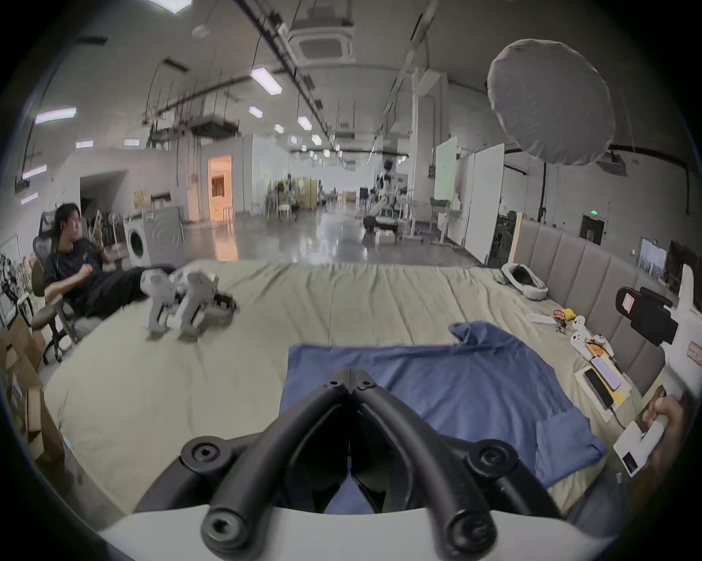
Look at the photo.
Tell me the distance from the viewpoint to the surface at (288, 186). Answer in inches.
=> 237.7
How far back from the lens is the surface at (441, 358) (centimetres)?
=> 44.9
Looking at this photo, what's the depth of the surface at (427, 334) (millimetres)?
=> 538
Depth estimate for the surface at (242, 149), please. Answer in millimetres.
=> 5216
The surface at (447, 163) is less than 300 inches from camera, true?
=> yes
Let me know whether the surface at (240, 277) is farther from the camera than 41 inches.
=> no
